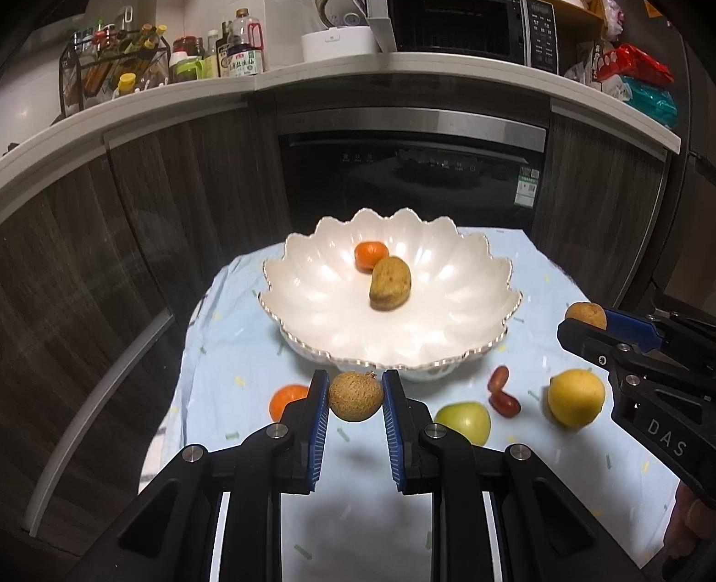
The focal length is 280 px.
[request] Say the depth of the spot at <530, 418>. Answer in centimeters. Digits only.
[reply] 21.2
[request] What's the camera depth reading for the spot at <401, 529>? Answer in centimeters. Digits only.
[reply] 15.1
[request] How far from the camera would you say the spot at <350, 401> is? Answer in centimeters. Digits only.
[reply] 10.3
